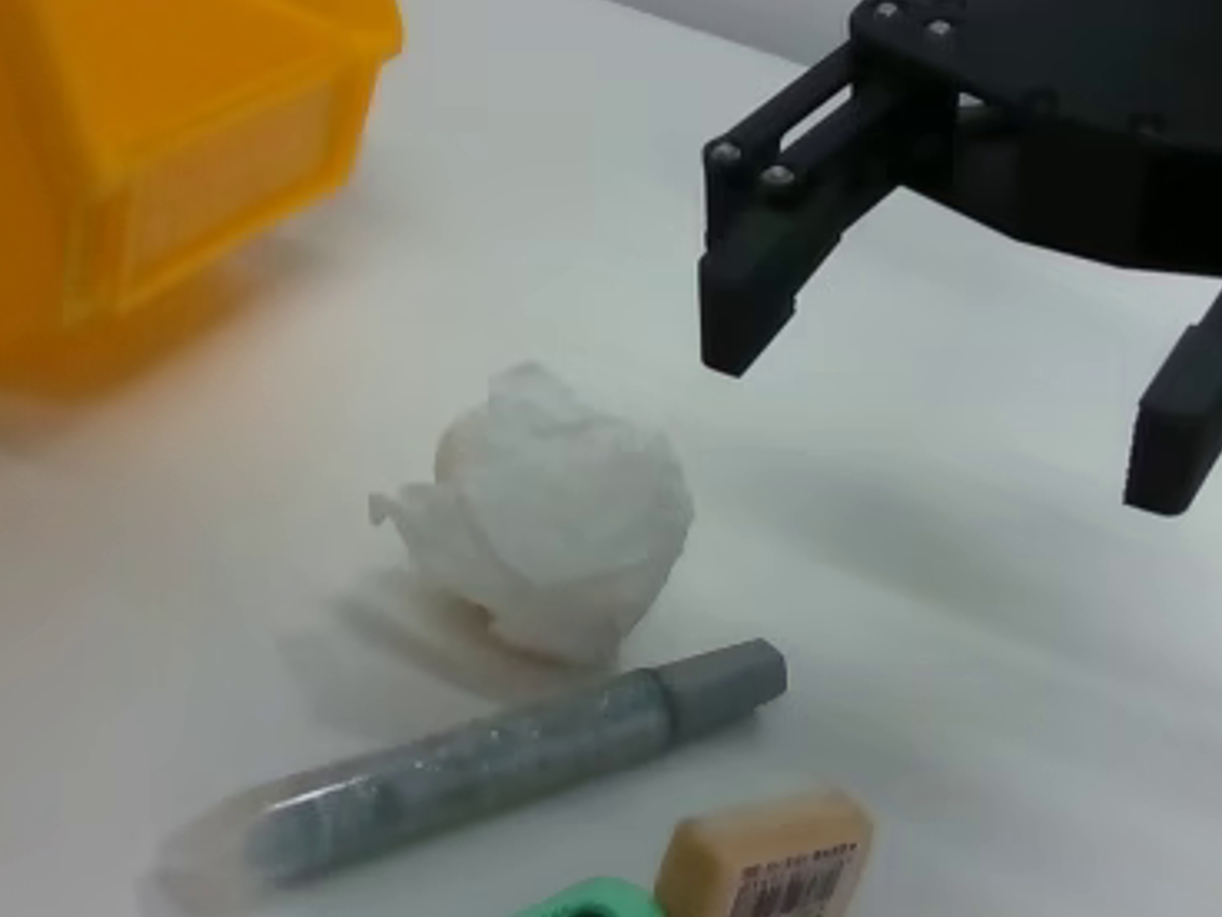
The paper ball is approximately 48 mm in width.
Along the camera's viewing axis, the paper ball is 348 mm out.
